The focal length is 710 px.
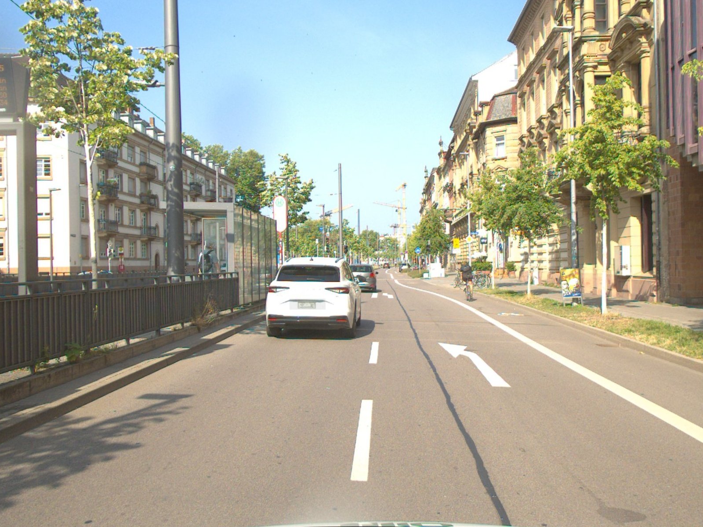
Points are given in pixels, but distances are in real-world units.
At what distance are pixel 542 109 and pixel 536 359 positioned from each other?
31.8m

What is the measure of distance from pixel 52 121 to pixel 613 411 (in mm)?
8932

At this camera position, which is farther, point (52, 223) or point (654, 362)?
point (52, 223)

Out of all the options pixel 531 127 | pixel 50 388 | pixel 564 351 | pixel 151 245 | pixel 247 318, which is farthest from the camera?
pixel 151 245

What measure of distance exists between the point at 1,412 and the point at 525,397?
5.49 metres

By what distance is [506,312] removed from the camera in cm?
2244

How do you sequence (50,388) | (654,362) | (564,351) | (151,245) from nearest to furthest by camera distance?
(50,388) → (654,362) → (564,351) → (151,245)

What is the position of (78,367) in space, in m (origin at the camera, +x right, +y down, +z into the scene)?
(-3.28, 1.19, 8.56)

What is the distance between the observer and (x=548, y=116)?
37817mm

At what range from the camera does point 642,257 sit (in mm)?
25139

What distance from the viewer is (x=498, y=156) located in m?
62.9

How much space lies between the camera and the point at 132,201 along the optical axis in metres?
74.1

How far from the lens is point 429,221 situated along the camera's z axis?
78209mm

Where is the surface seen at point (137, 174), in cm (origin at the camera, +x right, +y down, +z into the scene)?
(-2272, -901, 7544)

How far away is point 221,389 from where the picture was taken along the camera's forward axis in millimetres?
8494

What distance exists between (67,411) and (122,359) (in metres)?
2.87

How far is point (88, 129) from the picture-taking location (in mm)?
11262

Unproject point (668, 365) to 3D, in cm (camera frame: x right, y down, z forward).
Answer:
(498, 153, 1112)

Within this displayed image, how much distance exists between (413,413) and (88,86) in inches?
303

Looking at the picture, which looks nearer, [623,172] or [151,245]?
[623,172]

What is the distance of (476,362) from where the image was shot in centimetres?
1113

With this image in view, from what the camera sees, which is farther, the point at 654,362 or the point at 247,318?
the point at 247,318

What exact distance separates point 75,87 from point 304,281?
5056 millimetres
